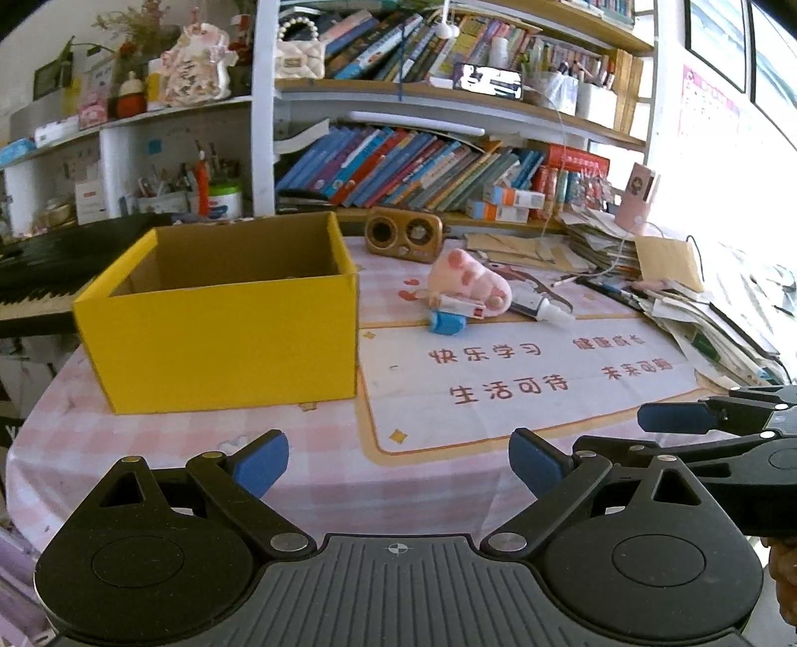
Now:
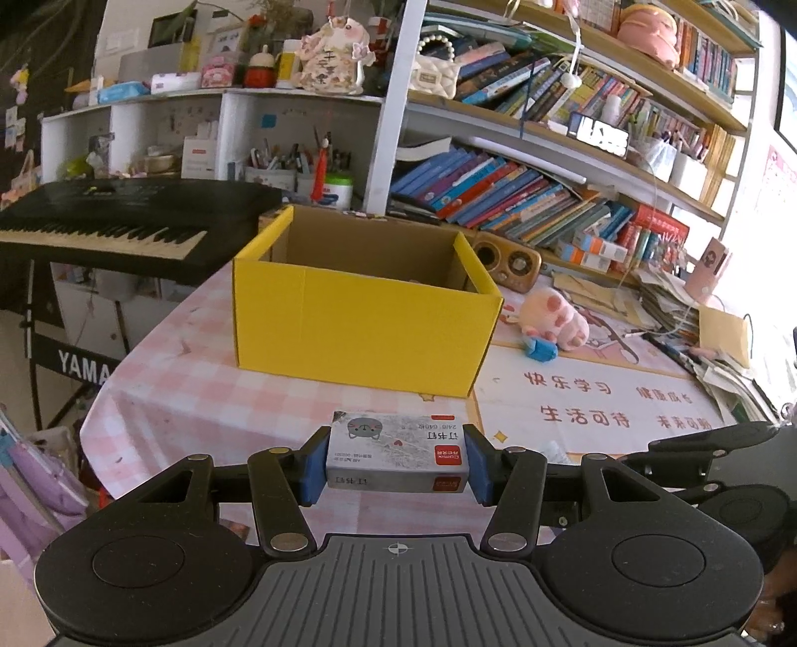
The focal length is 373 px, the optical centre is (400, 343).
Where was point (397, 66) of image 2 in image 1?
[259, 58]
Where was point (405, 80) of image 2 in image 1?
[269, 71]
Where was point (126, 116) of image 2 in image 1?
[20, 175]
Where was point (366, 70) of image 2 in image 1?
[232, 71]
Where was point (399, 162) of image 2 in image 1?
[282, 156]
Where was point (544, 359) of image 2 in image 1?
[451, 331]
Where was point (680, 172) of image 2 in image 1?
[586, 103]
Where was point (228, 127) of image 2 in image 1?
[112, 162]
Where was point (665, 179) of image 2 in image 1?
[571, 113]
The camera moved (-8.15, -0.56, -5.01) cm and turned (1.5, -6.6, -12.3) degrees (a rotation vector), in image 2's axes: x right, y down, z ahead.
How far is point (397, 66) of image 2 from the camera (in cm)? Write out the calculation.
Match in image 1: (259, 58)
Lens distortion: too large to triangulate
Estimated depth ≈ 59.1 cm
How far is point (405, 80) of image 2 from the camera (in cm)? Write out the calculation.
Match in image 1: (269, 71)
Lens distortion: too large to triangulate
Estimated depth ≈ 61.0 cm
